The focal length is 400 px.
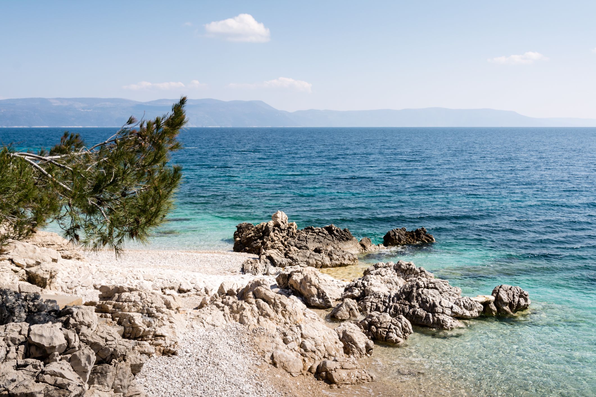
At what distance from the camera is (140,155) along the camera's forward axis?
27.2 feet

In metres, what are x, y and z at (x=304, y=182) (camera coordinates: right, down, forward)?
(0.73, -1.72, 43.69)

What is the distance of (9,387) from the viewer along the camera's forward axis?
6043 millimetres

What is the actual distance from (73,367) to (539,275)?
18770 millimetres

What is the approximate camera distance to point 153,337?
9.25m

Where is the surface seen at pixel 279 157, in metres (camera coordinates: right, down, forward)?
(-3.33, -7.17, 71.12)

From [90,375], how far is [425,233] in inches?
805

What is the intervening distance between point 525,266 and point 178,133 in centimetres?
1815

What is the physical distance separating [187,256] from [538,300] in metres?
15.1

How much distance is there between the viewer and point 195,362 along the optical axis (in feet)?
29.3

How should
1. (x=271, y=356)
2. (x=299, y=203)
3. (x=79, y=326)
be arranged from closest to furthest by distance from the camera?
(x=79, y=326), (x=271, y=356), (x=299, y=203)

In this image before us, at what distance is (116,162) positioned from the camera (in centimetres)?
773

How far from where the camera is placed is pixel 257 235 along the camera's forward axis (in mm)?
21781

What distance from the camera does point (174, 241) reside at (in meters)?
23.5

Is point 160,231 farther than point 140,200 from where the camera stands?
Yes

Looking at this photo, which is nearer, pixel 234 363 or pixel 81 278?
pixel 234 363

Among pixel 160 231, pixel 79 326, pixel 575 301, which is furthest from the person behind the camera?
pixel 160 231

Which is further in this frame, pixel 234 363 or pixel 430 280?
pixel 430 280

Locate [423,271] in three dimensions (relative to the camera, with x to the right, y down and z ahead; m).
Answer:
(5.15, 2.99, 16.50)

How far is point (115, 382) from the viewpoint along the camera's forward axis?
7.37 m

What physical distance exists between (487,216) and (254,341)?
24477 mm

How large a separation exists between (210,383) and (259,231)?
1399 cm

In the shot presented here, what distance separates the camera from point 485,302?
46.1ft
